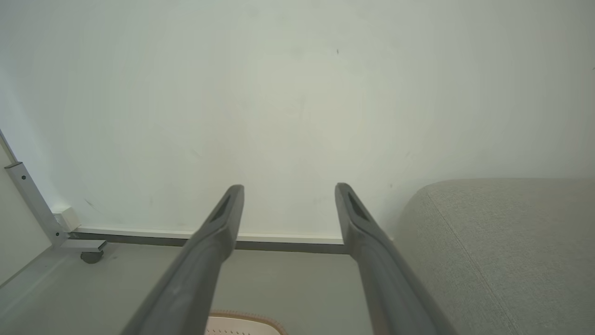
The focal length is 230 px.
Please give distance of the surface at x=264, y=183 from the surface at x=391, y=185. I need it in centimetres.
34.7 cm.

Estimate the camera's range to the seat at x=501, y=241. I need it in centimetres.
30.3 cm.

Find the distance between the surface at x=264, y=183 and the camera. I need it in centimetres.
65.1 cm.

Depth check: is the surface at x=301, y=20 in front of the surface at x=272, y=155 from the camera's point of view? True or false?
True.

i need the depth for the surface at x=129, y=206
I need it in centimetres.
74.8 cm.

